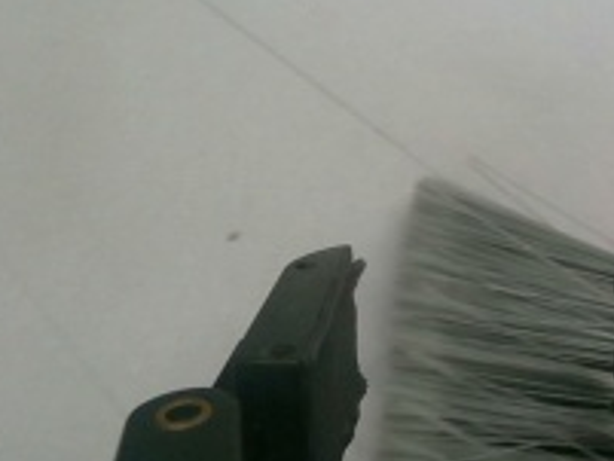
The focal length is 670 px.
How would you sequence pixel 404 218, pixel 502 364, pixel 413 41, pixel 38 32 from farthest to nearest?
pixel 38 32, pixel 413 41, pixel 404 218, pixel 502 364

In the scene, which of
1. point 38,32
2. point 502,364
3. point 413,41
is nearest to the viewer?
point 502,364

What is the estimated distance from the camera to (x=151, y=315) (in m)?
0.165

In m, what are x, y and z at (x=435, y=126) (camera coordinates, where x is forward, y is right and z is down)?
(0.178, 0.035, -0.028)

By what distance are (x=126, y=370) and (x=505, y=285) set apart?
89 millimetres

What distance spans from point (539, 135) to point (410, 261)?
0.164 ft

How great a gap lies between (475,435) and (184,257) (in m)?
0.083

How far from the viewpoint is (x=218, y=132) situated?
192 mm

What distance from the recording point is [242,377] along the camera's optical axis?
0.240 ft

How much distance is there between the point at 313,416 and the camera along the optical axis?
0.237 ft

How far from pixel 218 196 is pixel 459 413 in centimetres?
8.4

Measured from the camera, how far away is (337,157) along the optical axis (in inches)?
7.04

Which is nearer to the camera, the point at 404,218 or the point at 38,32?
the point at 404,218

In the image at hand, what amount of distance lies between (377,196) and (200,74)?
70 mm

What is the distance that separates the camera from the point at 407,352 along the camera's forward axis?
14.7 centimetres

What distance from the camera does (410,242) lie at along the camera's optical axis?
0.161 metres

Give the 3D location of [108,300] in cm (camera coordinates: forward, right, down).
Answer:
(17.0, -4.7, 1.7)

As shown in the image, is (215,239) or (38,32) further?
(38,32)

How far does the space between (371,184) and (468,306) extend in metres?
0.043

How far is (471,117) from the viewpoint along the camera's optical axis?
0.177 m

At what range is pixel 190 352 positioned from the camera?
15.8 cm

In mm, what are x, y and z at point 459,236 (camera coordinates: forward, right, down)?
(159, 37, 1)

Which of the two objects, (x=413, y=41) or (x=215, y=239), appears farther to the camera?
(x=413, y=41)
